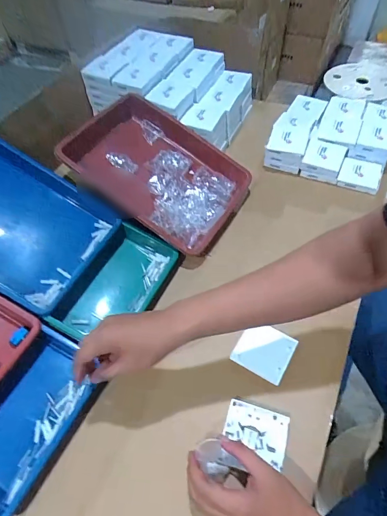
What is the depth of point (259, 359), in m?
0.564
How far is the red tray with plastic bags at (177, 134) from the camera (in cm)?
73.8
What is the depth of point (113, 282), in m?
0.595
